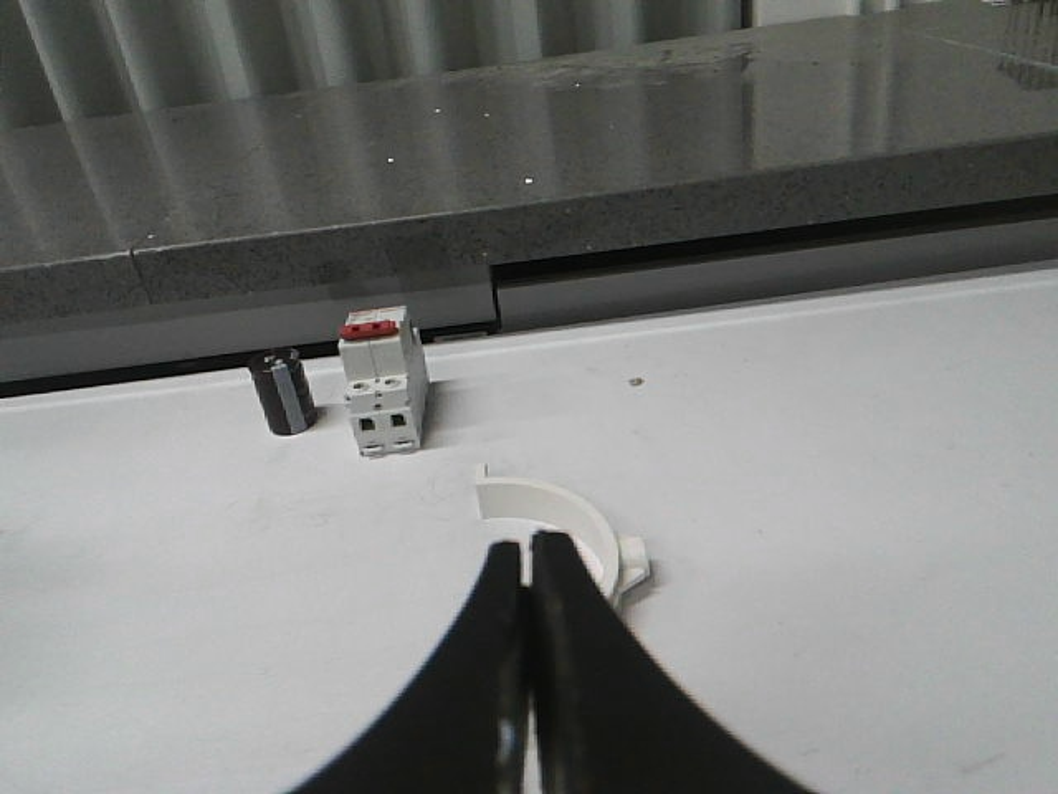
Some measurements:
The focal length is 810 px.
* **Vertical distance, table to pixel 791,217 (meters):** 0.06
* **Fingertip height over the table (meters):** 0.17
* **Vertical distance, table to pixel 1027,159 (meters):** 0.08
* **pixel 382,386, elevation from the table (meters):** 0.04
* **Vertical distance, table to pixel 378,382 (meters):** 0.04
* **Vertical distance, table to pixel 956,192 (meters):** 0.07
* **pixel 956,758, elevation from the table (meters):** 0.00
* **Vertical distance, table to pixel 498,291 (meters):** 0.03
